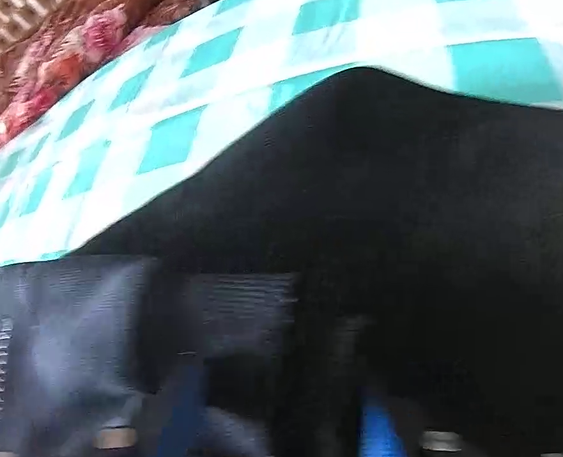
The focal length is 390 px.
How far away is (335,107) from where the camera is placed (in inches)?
6.43

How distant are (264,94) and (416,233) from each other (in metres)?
0.166

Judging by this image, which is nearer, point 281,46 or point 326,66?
point 326,66

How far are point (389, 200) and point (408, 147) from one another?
2.3 cm

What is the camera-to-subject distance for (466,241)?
11.6 centimetres

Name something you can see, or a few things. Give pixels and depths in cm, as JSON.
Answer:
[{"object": "floral quilt", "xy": [64, 55], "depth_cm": 80.2}]

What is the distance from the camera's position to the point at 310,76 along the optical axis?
239 millimetres

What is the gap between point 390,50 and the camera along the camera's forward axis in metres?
0.218

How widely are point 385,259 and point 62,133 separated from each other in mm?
466

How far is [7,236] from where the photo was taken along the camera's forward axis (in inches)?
15.08

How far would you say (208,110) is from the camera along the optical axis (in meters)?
0.276

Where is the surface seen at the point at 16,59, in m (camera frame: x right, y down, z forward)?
(-1.036, -0.700, 1.197)

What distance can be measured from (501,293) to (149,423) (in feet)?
0.333

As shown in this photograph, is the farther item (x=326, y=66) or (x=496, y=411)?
(x=326, y=66)

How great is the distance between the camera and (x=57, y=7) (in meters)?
1.243

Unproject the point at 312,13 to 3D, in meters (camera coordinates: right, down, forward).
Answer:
(0.025, -0.176, 0.285)

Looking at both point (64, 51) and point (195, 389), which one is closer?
point (195, 389)

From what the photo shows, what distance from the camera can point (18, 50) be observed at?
1237mm
